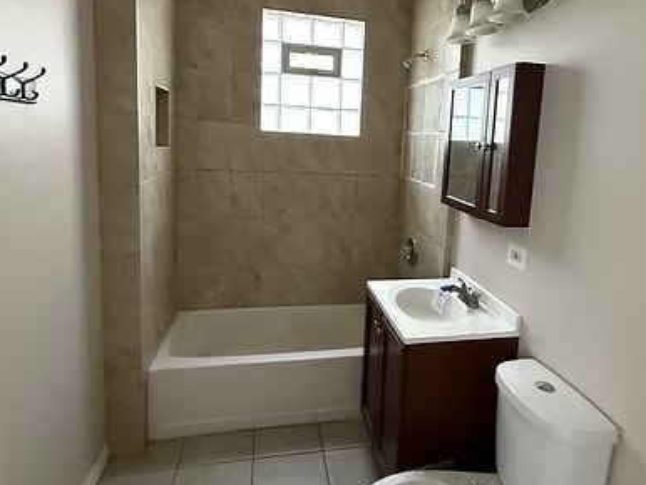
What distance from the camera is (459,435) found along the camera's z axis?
176 cm

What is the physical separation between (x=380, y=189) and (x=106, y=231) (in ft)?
5.57

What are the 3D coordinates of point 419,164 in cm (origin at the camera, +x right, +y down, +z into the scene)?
(60, -49, 268)

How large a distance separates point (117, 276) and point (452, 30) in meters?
1.86

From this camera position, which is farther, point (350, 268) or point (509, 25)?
point (350, 268)

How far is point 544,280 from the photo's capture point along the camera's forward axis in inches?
61.3

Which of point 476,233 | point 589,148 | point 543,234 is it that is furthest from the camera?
point 476,233

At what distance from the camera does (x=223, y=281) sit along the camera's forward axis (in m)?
3.11

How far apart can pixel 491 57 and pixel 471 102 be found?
0.88 feet

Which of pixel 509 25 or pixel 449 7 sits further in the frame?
pixel 449 7

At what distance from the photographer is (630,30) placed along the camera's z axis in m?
1.11

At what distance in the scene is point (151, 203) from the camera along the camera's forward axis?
7.62ft

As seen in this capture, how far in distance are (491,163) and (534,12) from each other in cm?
59

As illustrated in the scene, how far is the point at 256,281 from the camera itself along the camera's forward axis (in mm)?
3142

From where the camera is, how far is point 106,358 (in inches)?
88.1

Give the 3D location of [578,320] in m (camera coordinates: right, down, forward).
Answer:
(0.82, 0.24, 1.39)

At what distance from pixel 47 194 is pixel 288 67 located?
1769mm

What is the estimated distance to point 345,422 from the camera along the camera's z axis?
2.55m

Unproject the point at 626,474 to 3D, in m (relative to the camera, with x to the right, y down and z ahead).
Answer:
(0.84, 0.63, 1.22)

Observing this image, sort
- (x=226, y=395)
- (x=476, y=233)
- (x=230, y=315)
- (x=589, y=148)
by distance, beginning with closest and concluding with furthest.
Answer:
(x=589, y=148) → (x=476, y=233) → (x=226, y=395) → (x=230, y=315)

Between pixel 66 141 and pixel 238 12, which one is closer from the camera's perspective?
pixel 66 141

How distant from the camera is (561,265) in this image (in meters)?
1.47

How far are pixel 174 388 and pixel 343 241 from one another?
136 cm
